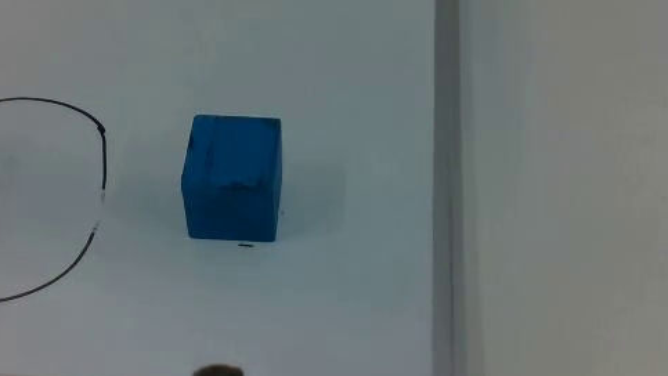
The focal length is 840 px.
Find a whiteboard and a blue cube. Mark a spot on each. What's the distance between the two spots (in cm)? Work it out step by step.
Whiteboard: at (25, 85), depth ≈ 57.1 cm
Blue cube: at (231, 180), depth ≈ 44.1 cm
Offset in the image plane ≈ 16.1 cm
Depth offset = 57.1 - 44.1 = 13.0 cm
Distance = √(offset in the image plane² + depth offset²) = √(16.1² + 13.0²) = 20.7 cm
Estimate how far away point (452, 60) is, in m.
0.572
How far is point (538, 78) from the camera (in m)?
0.564
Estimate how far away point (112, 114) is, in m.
0.549
